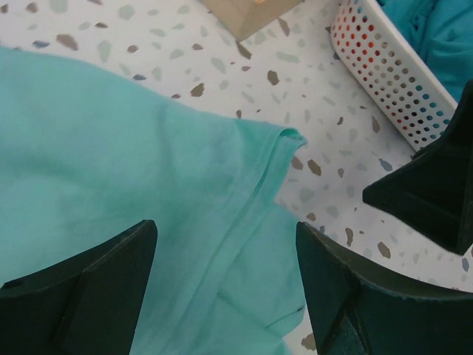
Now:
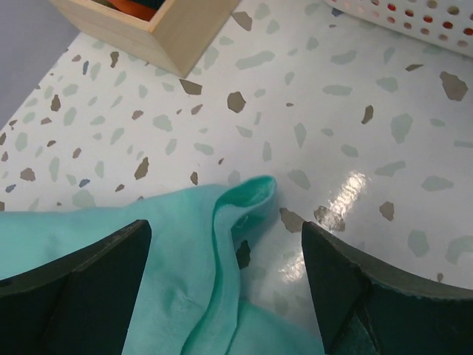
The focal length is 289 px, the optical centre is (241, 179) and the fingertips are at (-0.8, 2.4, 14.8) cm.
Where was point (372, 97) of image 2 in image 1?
[344, 113]
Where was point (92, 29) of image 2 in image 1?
out of view
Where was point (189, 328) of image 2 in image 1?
[237, 212]
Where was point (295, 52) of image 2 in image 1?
[311, 67]
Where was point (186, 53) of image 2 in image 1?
[252, 27]
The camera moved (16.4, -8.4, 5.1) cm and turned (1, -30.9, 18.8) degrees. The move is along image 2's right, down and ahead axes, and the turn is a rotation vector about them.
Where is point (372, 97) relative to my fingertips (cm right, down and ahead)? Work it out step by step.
Match in image 1: (344, 113)
Lens distortion: small
Corrected for the turn = (344, 113) rotated by (-1, 30.9, -18.8) degrees = (539, 16)
Parallax in x = 539 - 372 = 167 px
Pixels from centre = 539 - 241 = 298 px
Depth = (focal length × move right - pixels from centre × move ahead) / parallax = (289 × 16.4 - 298 × 5.1) / 167 = (4739.6 - 1519.8) / 167 = 3219.8 / 167 = 19.3 cm
Right of the camera ≈ 8.9 cm
Down from the camera ≈ -5.5 cm
From the fingertips = (right, down, depth) - fingertips = (8.9, -5.5, 19.3) - (-0.8, 2.4, 14.8) = (9.7, -7.9, 4.5) cm
Between the fingers? no
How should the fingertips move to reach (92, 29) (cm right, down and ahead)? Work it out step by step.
Match in image 1: out of view, so can't triangulate
Estimated depth ≈ 27.4 cm
Right of the camera ≈ -14.4 cm
Down from the camera ≈ -14.5 cm
From the fingertips = (right, down, depth) - fingertips = (-14.4, -14.5, 27.4) - (-0.8, 2.4, 14.8) = (-13.6, -16.9, 12.6) cm
Between the fingers? no
